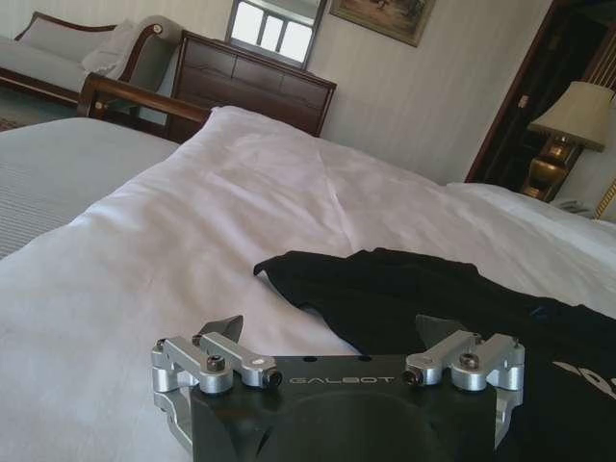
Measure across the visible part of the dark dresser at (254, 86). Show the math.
True size ≈ 111.6 cm
Opposite edges: (178, 63), (327, 108)
Size in pixels = √((327 − 178)² + (108 − 63)²) = 156 px
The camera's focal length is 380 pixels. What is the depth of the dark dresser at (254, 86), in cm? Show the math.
Distance from the camera = focal length × true size / size in pixels = 380 × 111.6 / 156 = 271.8 cm
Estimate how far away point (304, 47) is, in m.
3.102
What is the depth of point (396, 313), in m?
0.336
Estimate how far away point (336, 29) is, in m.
3.097
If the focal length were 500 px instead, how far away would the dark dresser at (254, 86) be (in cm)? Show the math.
Distance from the camera = focal length × true size / size in pixels = 500 × 111.6 / 156 = 357.7 cm
